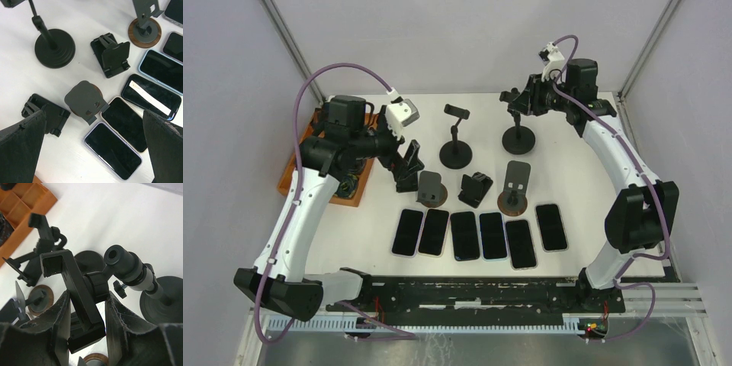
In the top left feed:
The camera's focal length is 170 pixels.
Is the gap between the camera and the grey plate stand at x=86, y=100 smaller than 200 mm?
no

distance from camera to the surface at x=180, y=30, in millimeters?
About 460 mm.

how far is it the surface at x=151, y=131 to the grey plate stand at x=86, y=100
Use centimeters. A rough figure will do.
Roughly 26 cm in a straight line.

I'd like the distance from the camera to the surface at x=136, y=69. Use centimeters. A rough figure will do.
I'd estimate 45 cm.

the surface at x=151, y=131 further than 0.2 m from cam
no

